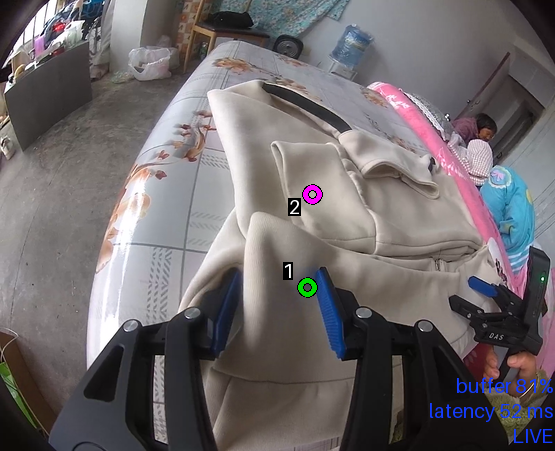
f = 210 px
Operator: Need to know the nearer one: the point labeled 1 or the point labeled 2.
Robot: The point labeled 1
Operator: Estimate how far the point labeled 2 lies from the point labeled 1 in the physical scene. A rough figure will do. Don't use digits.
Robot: Eight centimetres
